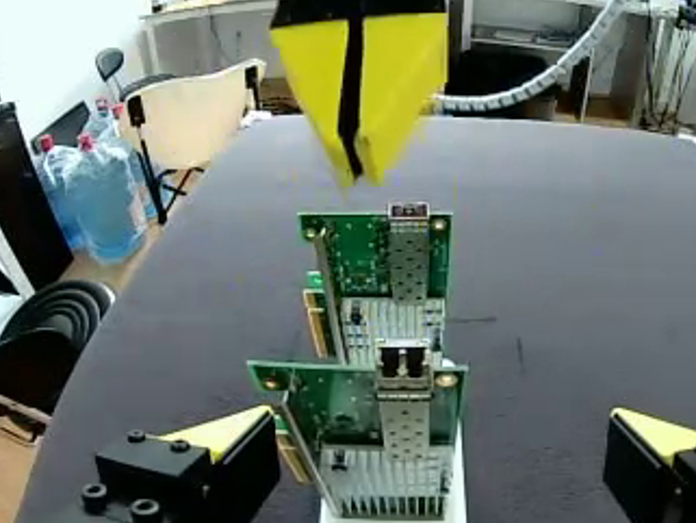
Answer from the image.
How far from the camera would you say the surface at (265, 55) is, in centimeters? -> About 286.4 cm.
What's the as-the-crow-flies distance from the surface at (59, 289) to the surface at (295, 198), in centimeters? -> My estimate is 61.3 cm.
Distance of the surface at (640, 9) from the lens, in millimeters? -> Somewhere near 1798 mm.
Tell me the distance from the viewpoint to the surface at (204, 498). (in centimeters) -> I'd estimate 7.0 cm.
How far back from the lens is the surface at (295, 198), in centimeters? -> Around 47.8 cm.
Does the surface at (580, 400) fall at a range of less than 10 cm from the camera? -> no
